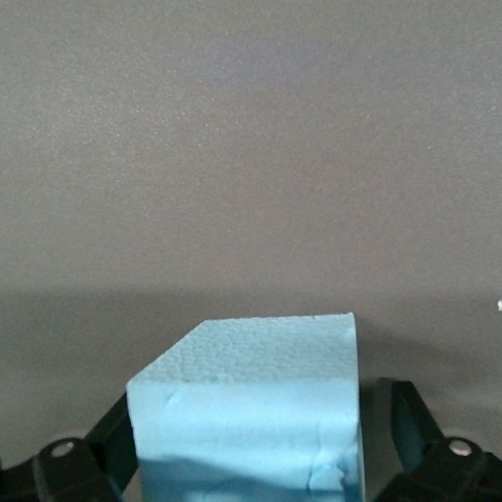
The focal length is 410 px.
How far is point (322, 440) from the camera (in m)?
0.100
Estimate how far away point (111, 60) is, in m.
0.152
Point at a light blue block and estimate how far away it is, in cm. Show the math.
Position in the image: (244, 413)
Opposite edges: (131, 417), (358, 407)
Apparent span = √((358 - 131)² + (417 - 407)²) = 227 px
Actual span ≈ 5.9 cm
Depth = focal length × actual span / apparent span = 410 × 5.9 / 227 = 10.7 cm
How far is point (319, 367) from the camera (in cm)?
10.7
